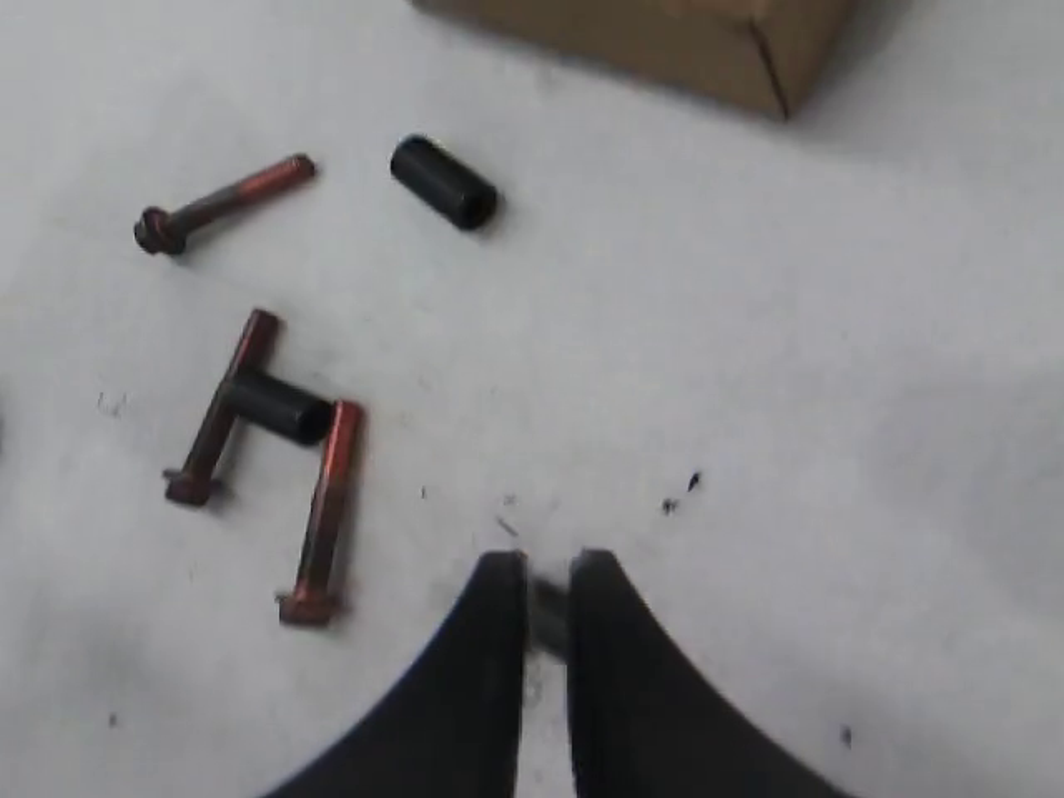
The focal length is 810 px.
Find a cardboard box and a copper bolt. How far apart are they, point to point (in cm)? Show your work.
Cardboard box: at (755, 54), depth ≈ 19.9 cm
Copper bolt: at (190, 489), depth ≈ 28.2 cm
Difference in the image plane ≈ 20.9 cm
Depth difference = 28.2 - 19.9 = 8.3 cm
Distance = √(difference in the image plane² + depth difference²) = √(20.9² + 8.3²) = 22.5 cm
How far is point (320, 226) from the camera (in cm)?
29.7
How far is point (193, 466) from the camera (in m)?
0.284
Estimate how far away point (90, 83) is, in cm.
36.1
